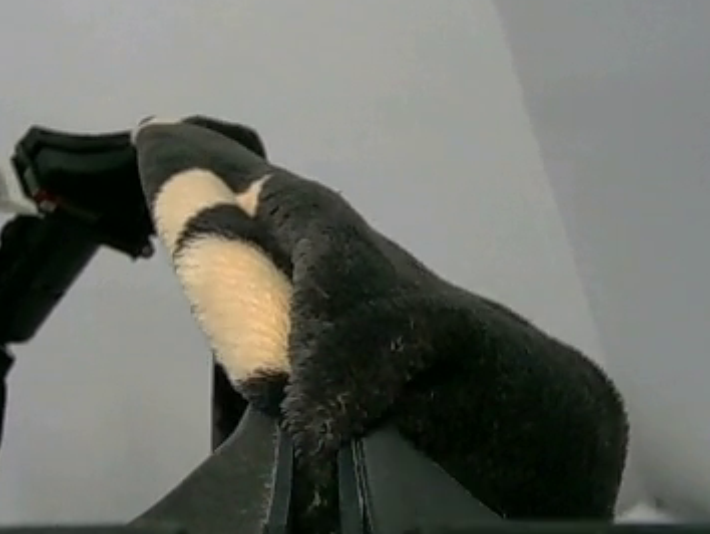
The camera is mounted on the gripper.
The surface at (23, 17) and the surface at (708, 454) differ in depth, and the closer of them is the surface at (23, 17).
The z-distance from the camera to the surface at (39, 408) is 87.5 cm.
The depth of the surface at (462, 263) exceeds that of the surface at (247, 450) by 94.5 cm.
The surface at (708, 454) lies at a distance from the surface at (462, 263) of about 39.0 cm.
